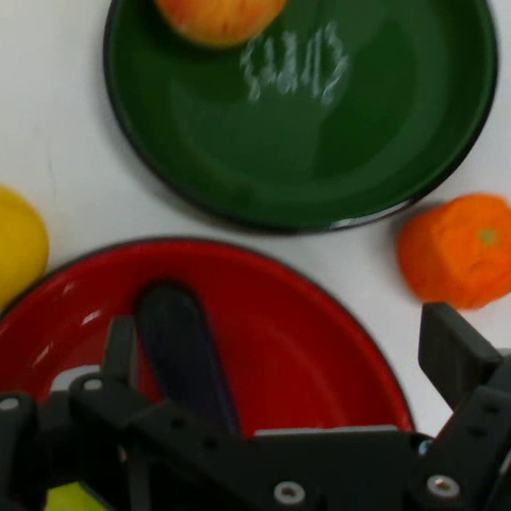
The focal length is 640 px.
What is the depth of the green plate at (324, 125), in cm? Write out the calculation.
Actual span ~ 20.0 cm
Edge pixels: (116, 115), (487, 115)
Apparent span = 487 - 116 = 371 px
Depth = focal length * actual span / apparent span = 640 * 20.0 / 371 = 34.5 cm
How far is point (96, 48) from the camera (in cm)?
40.0
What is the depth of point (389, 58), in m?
0.38
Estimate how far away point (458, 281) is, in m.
0.32
